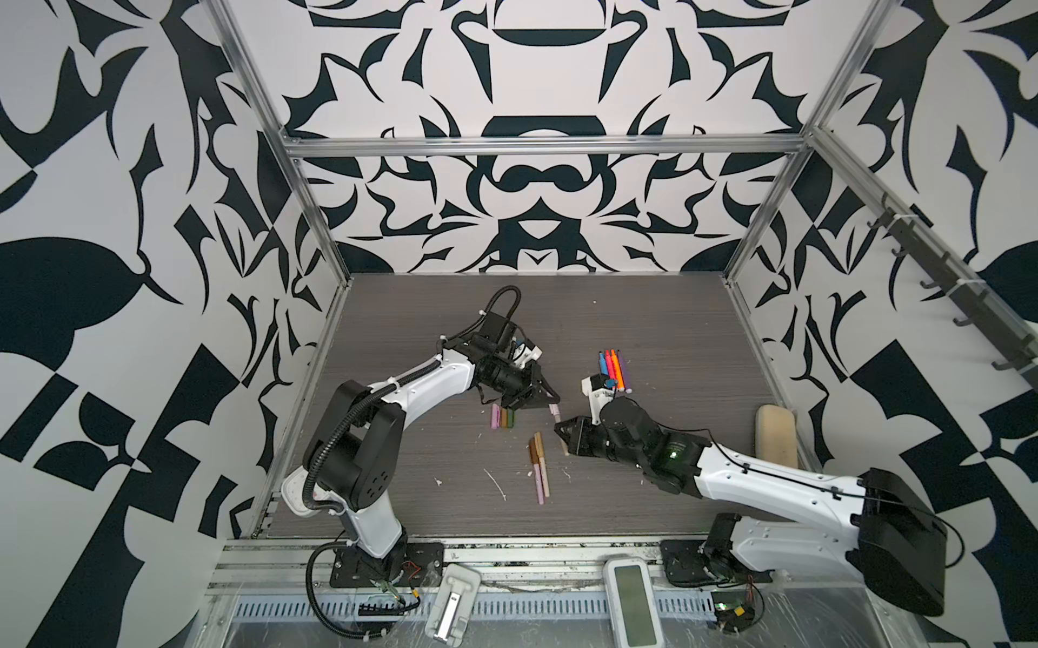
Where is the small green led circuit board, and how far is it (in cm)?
(733, 608), 71.5 cm
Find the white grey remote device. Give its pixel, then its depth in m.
(452, 610), 0.687 m
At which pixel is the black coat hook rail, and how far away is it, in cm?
(976, 305), 55.7 cm
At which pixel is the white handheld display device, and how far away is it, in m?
(633, 609), 0.670 m
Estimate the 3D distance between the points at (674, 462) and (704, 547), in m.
0.217
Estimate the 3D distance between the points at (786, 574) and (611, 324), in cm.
62.9
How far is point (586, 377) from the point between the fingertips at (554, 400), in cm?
11.0
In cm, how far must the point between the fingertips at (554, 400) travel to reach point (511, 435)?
15.2
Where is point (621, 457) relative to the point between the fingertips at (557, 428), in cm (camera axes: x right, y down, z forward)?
8.9, 0.7, -14.3
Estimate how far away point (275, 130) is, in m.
0.912
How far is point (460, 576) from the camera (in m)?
0.724
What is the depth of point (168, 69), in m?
0.671
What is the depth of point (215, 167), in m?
0.762
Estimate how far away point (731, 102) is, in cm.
89.0
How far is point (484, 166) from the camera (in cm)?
101.6
